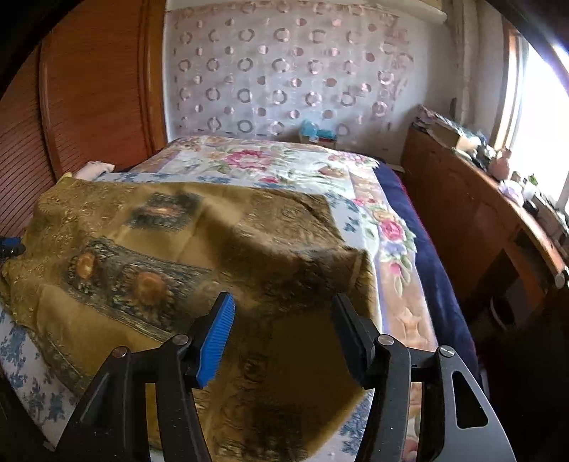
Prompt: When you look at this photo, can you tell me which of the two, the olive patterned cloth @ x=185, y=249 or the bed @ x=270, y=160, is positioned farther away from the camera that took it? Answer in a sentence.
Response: Comparing the olive patterned cloth @ x=185, y=249 with the bed @ x=270, y=160, the object at greater depth is the bed.

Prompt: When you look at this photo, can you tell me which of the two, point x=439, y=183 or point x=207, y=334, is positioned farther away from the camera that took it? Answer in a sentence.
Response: Comparing point x=439, y=183 with point x=207, y=334, the object at greater depth is point x=439, y=183.

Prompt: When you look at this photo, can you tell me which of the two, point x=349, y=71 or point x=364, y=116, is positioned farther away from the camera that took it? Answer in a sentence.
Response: Comparing point x=349, y=71 with point x=364, y=116, the object at greater depth is point x=364, y=116.

